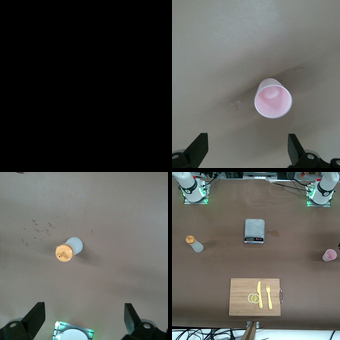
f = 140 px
the spot at pixel x=49, y=203 vs the bottle at x=68, y=249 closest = bottle at x=68, y=249
the spot at pixel x=79, y=284 distance from lens (cm) = 61.4
the spot at pixel x=49, y=203 → the bottle at x=68, y=249 length (cm) = 25.0
the spot at pixel x=27, y=203 distance from viewpoint (cm) = 56.1
